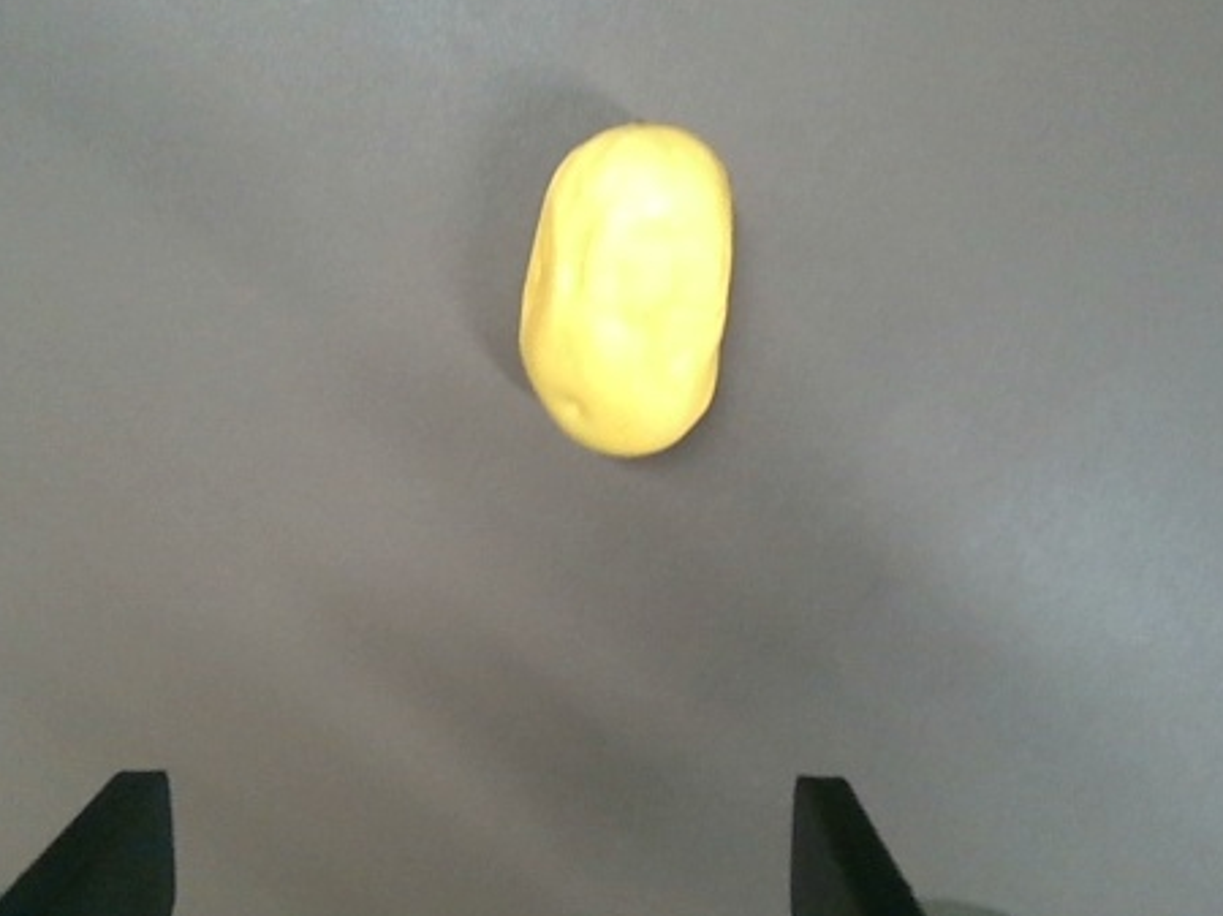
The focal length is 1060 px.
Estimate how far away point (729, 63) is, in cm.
30.9
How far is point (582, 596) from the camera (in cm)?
34.8
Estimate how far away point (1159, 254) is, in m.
0.318
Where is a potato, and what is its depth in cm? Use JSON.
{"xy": [634, 237], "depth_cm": 25.3}
